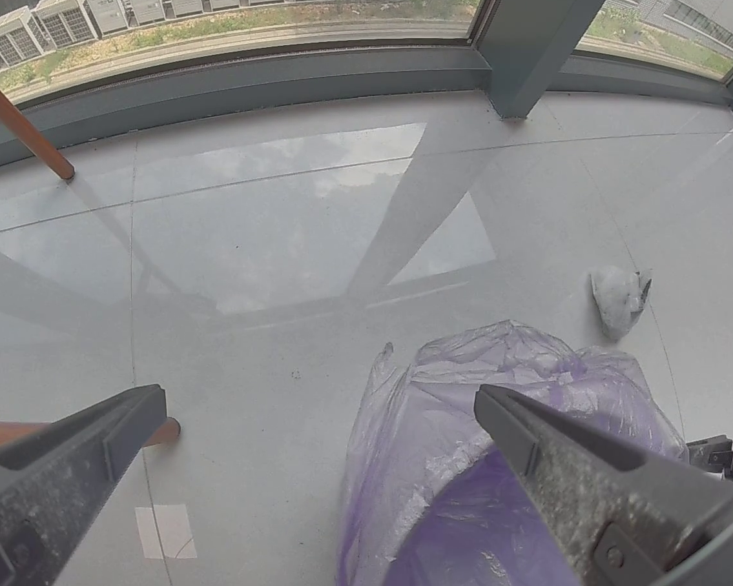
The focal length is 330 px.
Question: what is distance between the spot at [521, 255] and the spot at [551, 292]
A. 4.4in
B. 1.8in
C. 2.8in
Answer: C

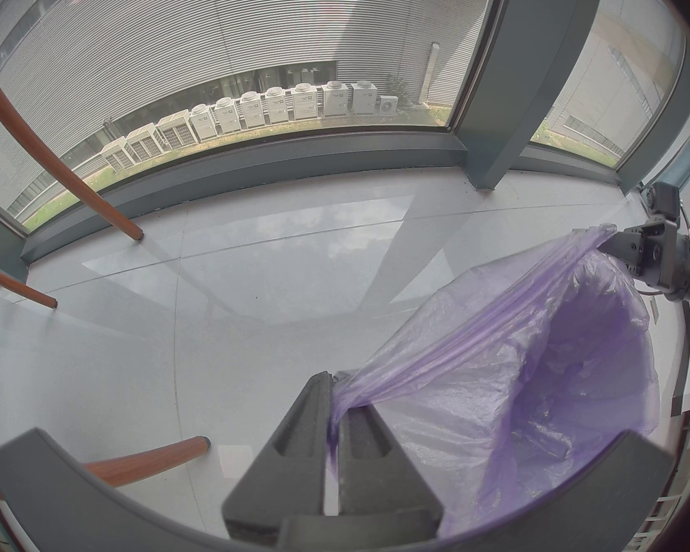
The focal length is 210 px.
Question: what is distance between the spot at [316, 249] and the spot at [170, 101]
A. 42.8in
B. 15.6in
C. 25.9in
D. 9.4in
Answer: B

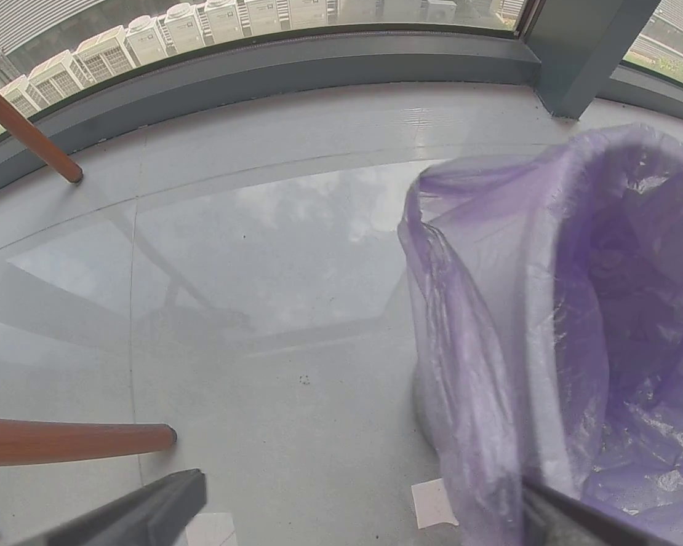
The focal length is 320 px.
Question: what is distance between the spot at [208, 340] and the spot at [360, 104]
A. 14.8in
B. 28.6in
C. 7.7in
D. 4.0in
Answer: A

